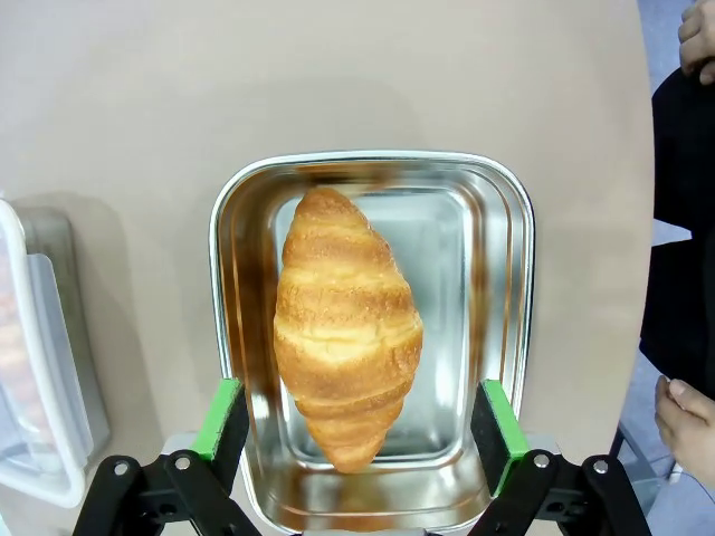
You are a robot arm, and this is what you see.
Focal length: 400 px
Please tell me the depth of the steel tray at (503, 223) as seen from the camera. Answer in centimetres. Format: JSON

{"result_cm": 16.8}

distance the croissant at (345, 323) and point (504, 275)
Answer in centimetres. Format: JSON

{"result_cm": 7.4}

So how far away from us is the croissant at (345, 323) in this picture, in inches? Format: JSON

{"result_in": 6.4}

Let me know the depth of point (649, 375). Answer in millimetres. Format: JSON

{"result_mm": 1194}

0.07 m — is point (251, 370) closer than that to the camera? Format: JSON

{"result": false}

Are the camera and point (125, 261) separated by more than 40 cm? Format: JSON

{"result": false}

